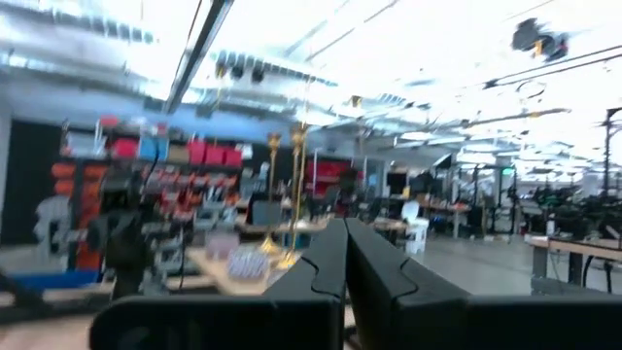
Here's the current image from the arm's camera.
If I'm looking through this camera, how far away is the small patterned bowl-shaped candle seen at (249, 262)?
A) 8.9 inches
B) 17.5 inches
B
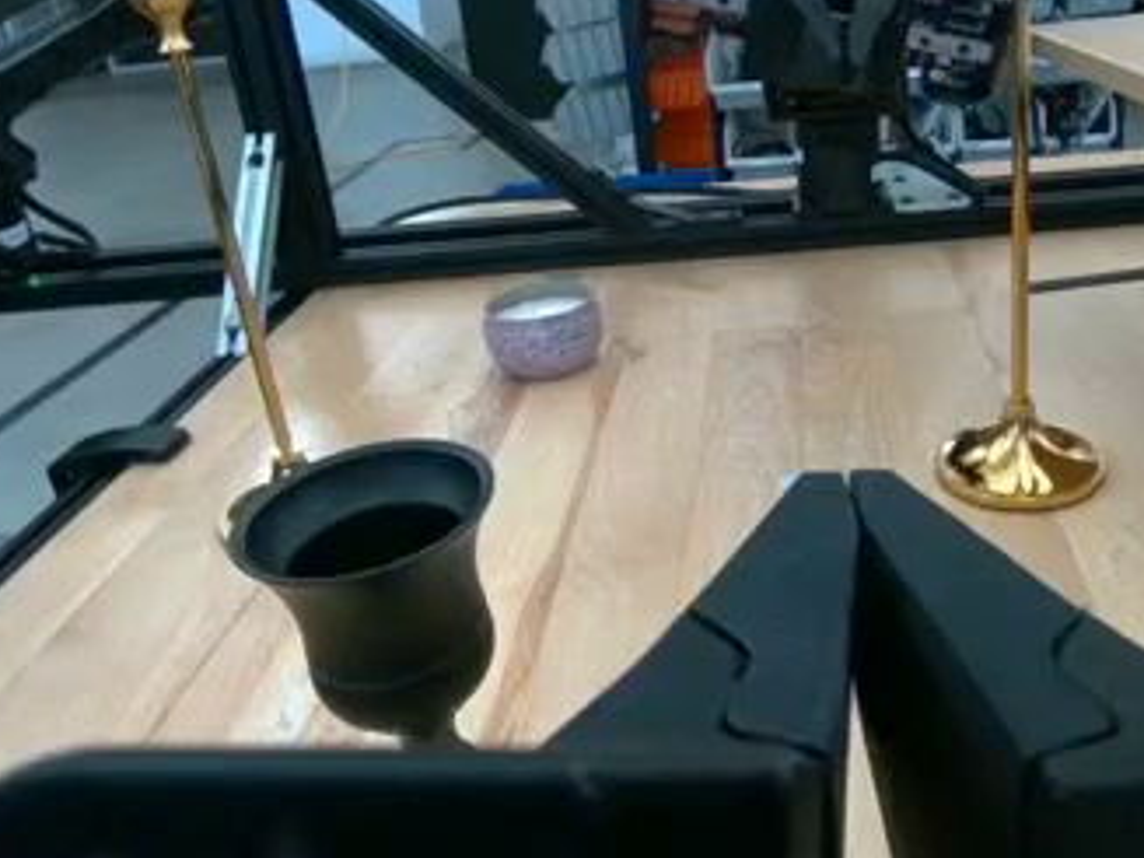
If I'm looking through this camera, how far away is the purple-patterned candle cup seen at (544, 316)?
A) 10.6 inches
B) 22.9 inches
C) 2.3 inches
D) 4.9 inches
B
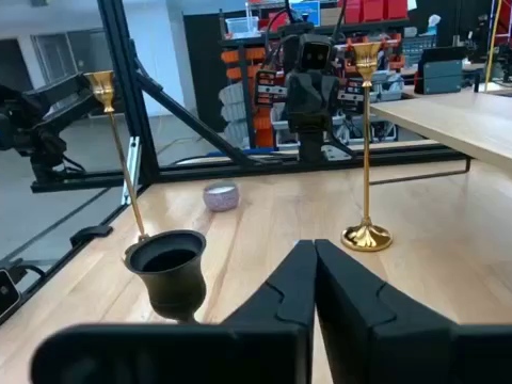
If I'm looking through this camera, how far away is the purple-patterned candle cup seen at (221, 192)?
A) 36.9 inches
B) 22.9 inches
B
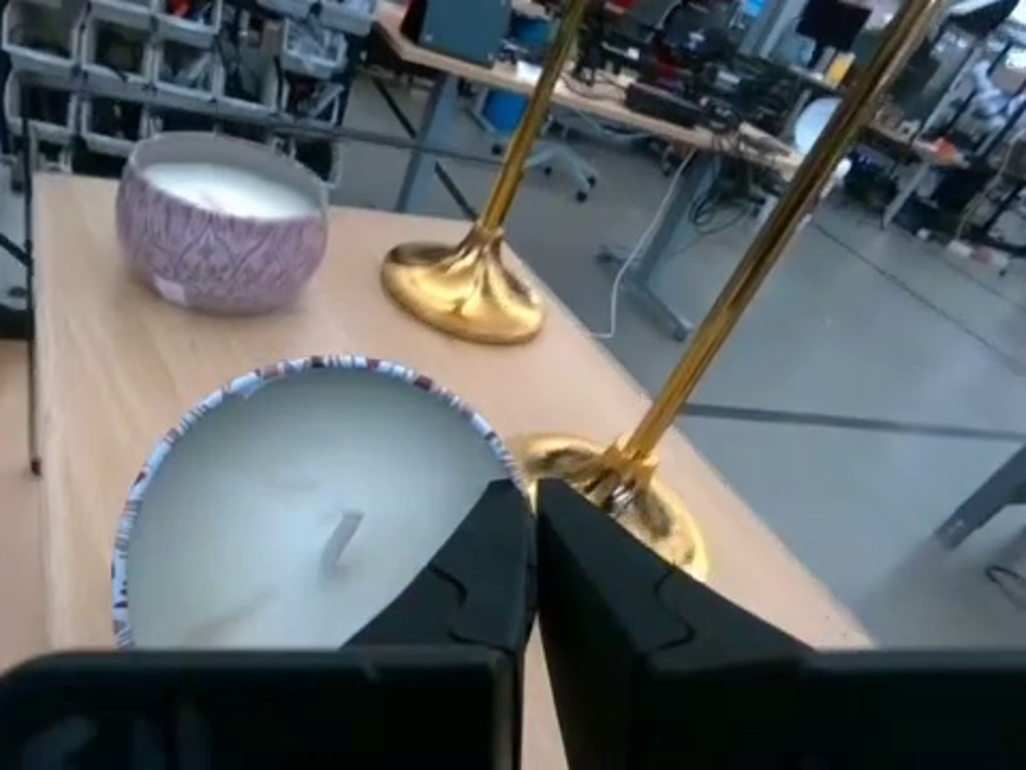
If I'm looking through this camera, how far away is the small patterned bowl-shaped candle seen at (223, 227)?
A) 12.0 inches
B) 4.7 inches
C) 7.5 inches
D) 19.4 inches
C
